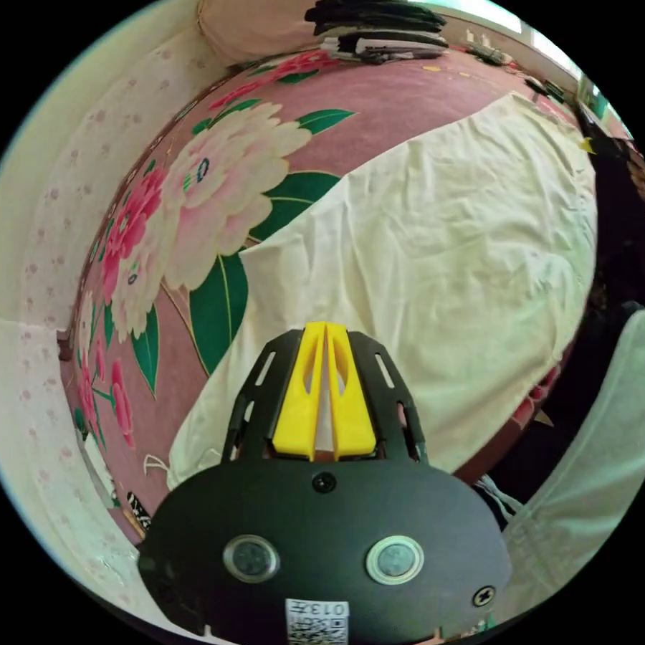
**Question:** The point at (288, 378) or the point at (188, 197): which one is nearer the camera?
**Answer:** the point at (288, 378)

**Question:** The point at (450, 226) — depth?
**Answer:** 0.140 meters

**Question:** How far away from the viewer does the point at (241, 239) sit?
**Answer:** 0.235 meters

**Question:** what is distance of the point at (388, 291) to the camera
**Answer:** 0.151 meters

